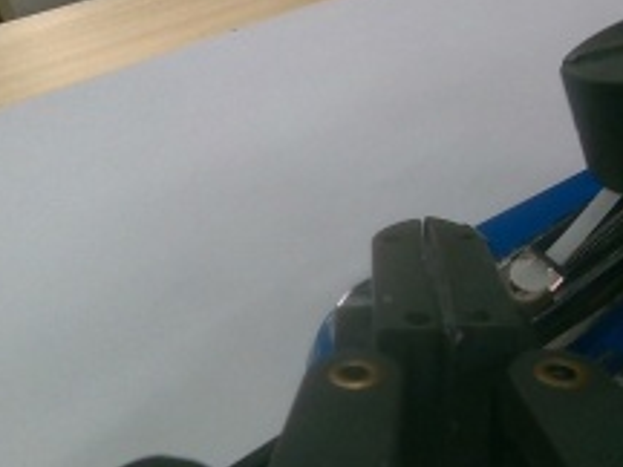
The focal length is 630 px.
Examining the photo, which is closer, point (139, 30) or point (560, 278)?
point (560, 278)

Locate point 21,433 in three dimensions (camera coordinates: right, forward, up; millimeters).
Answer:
(-58, 131, -41)

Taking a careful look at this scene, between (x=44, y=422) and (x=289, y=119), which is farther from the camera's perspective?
(x=289, y=119)

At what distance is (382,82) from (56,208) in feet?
0.365

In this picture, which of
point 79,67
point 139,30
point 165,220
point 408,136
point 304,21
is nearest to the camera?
point 165,220

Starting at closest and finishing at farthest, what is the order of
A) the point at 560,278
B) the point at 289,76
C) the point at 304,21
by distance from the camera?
the point at 560,278 → the point at 289,76 → the point at 304,21

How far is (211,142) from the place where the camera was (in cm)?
19.5

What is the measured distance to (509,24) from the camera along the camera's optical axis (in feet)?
0.794

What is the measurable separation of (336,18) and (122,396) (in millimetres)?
169

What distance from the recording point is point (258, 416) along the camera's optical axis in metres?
0.131

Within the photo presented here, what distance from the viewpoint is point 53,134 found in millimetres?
199

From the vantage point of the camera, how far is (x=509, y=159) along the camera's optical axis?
18.6 cm

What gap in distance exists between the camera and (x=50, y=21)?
292mm

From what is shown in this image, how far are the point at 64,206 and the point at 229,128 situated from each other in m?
0.054

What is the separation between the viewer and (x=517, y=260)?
0.111 m

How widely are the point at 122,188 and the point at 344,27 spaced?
11.1 cm

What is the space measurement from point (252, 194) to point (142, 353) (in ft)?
0.183

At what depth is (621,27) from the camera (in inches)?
3.59

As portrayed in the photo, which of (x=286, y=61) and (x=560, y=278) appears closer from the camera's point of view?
(x=560, y=278)

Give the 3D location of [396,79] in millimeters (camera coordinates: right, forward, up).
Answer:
(30, 216, 54)

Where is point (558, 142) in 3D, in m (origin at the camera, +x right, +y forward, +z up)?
(0.078, 0.191, 0.029)

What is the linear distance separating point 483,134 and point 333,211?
5.9 cm

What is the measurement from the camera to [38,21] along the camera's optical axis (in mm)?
292
